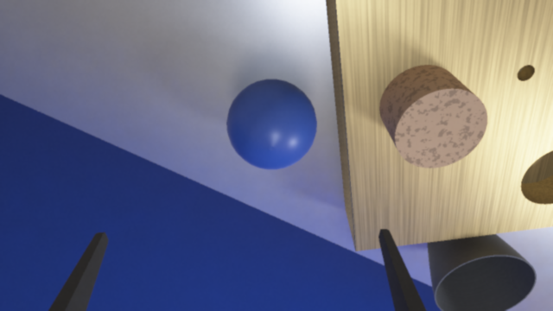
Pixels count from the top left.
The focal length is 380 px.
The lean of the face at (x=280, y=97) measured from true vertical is 26°.
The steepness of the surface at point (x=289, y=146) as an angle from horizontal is 22°.
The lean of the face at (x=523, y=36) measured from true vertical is 90°.
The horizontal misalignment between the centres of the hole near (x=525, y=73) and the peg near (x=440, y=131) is 5.9 centimetres.
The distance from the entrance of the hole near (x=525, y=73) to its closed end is 1.1 centimetres.
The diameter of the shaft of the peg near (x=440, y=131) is 4.6 centimetres.
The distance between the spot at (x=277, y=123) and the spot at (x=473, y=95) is 10.1 centimetres.
